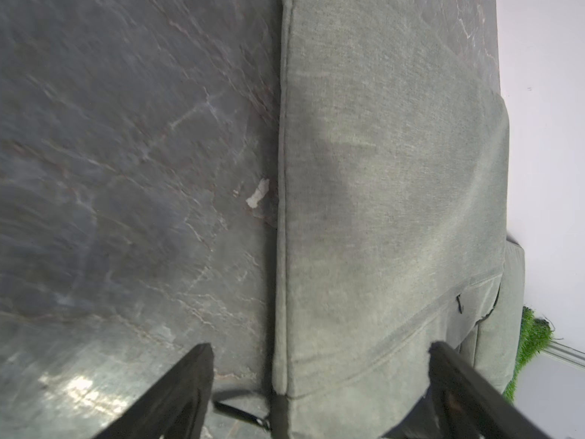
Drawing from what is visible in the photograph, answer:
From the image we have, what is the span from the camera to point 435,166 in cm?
22.7

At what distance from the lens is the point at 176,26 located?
0.115 meters

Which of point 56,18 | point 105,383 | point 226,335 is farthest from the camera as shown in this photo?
point 226,335

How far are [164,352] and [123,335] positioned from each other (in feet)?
0.069

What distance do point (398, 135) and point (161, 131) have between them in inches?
6.04

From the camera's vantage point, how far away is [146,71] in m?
0.111

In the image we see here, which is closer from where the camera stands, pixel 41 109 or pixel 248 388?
pixel 41 109

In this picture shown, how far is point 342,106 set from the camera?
15.4 centimetres

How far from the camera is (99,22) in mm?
101

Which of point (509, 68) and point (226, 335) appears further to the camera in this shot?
point (509, 68)

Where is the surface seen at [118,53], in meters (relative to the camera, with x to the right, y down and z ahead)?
(-0.068, -0.062, 0.105)

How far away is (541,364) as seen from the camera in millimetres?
731

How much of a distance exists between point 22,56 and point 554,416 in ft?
3.809

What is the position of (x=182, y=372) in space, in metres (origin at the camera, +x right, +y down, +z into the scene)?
(-0.033, 0.044, 0.081)

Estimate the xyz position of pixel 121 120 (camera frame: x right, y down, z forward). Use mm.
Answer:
(-69, -38, 108)

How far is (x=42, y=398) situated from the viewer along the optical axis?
0.106 m

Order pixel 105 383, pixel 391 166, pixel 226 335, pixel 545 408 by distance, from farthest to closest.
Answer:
pixel 545 408 > pixel 391 166 > pixel 226 335 > pixel 105 383

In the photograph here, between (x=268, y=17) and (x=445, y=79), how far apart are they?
0.690 feet

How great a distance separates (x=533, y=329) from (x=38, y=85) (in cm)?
111.5

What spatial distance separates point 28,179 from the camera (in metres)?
0.096

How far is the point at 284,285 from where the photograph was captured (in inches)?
5.99

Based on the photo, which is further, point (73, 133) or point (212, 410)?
point (212, 410)

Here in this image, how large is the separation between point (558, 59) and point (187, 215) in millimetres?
572
